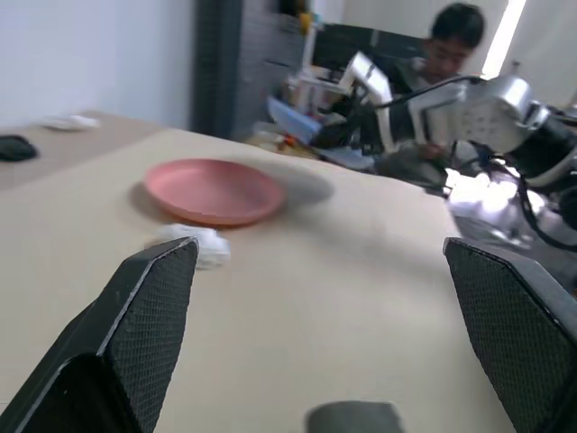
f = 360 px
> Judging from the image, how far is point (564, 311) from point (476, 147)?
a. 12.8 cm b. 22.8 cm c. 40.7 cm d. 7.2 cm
c
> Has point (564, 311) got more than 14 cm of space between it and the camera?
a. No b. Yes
a
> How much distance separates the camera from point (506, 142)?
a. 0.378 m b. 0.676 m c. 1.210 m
a
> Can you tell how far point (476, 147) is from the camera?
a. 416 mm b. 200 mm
a
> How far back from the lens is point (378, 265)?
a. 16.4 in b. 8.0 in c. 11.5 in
a
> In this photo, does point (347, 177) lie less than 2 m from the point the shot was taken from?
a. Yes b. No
a
